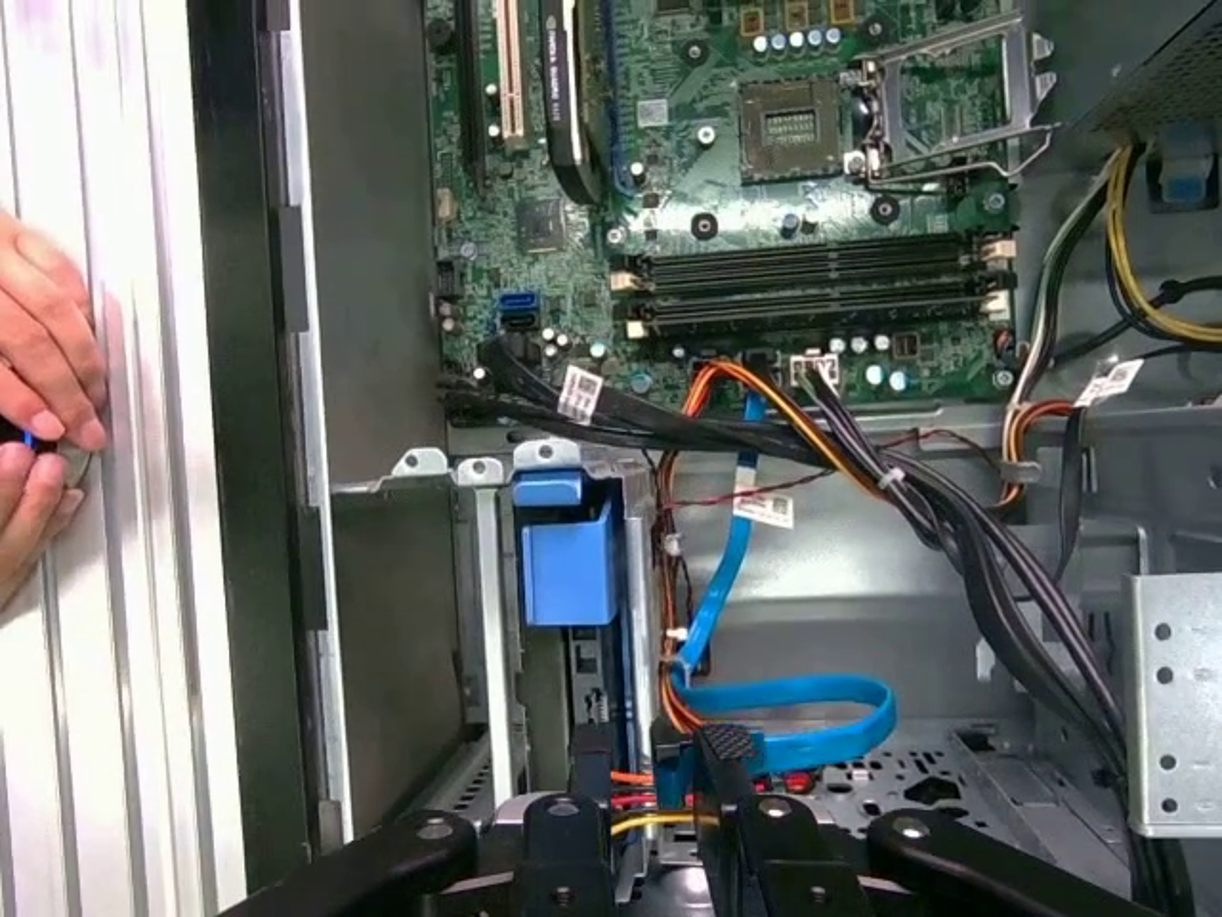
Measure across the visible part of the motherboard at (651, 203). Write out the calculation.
Real size ≈ 24.6 cm
Edges: (436, 203), (1014, 203)
Size in pixels = 1014 - 436 = 578 px
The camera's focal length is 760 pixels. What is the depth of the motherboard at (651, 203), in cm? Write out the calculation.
Depth = focal length * real size / size in pixels = 760 * 24.6 / 578 = 32.3 cm
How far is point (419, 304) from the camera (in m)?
0.31
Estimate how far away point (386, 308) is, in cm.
27.8
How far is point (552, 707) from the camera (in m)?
0.20
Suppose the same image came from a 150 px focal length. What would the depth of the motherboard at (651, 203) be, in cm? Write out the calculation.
Depth = focal length * real size / size in pixels = 150 * 24.6 / 578 = 6.4 cm
